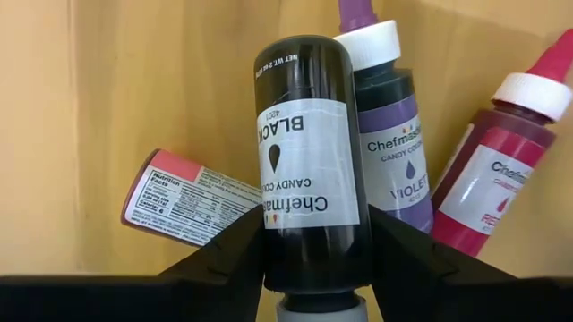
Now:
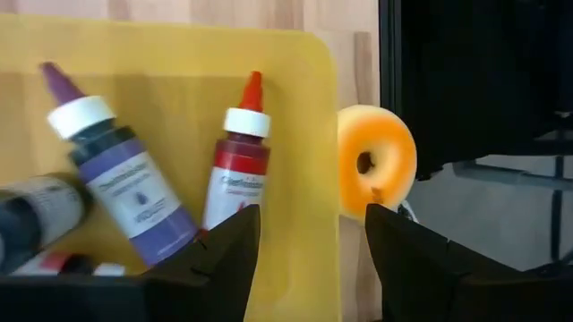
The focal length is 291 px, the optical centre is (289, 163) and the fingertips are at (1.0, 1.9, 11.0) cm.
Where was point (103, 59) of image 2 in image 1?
out of view
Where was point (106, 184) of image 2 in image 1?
[380, 143]
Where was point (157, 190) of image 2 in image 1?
[422, 164]
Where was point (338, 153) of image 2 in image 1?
out of view
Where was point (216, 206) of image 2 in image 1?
[478, 197]
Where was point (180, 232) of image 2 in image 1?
[426, 219]
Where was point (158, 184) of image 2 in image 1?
[423, 156]
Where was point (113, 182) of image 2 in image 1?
[390, 144]
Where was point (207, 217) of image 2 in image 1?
[451, 208]
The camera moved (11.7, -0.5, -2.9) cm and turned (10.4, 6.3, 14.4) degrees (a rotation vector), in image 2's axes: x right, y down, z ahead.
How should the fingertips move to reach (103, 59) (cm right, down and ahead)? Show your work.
Match in image 1: out of view, so can't triangulate
Depth ≈ 17.2 cm
Right of the camera ≈ -11.1 cm
Down from the camera ≈ -6.3 cm
From the fingertips = (right, down, depth) − fingertips = (-11.1, -6.3, 17.2) − (1.0, 1.9, 11.0) = (-12.1, -8.2, 6.2) cm
Between the fingers? no
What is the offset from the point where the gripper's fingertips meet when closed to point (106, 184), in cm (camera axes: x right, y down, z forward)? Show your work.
Match in image 1: (380, 143)
Lens distortion: small
With the camera's turn undone = (380, 143) rotated by (-10.4, -6.3, -14.4) degrees = (345, 178)
Shift in x = 345 − 106 = 239 px
Pixels from centre = 345 − 289 = 56 px
Depth = (focal length × move right − pixels from centre × move ahead) / shift = (291 × 11.7 − 56 × (-2.9)) / 239 = (3404.7 − (-162.4)) / 239 = 3567.1 / 239 = 14.9 cm
Right of the camera = (x − centre x) × depth / focal length = (106 − 289) × 14.9 / 291 = -9.4 cm
Down from the camera = (y − centre y) × depth / focal length = (184 − 163) × 14.9 / 291 = 1.1 cm
From the fingertips = (right, down, depth) − fingertips = (-9.4, 1.1, 14.9) − (1.0, 1.9, 11.0) = (-10.4, -0.8, 3.9) cm
Between the fingers? no
